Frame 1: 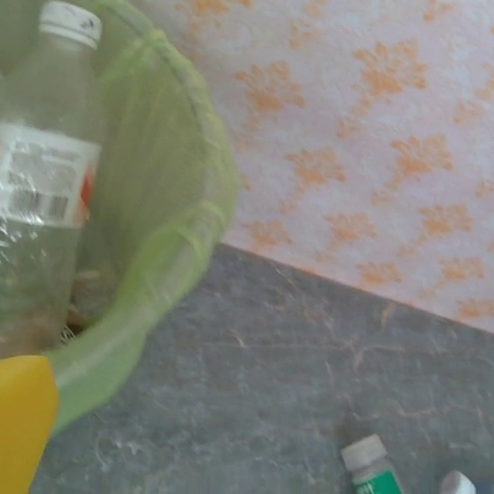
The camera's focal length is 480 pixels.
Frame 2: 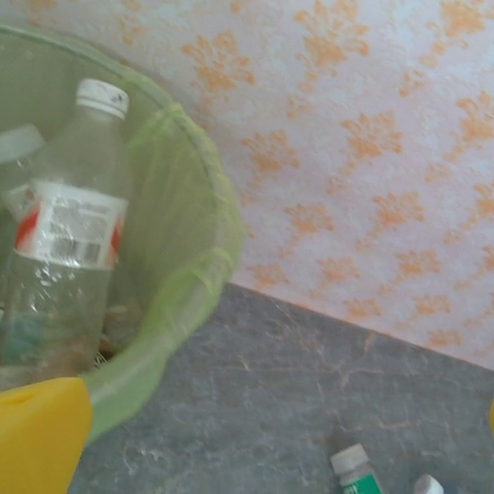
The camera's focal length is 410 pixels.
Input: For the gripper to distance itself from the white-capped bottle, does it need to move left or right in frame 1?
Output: right
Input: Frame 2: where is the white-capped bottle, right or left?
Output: left
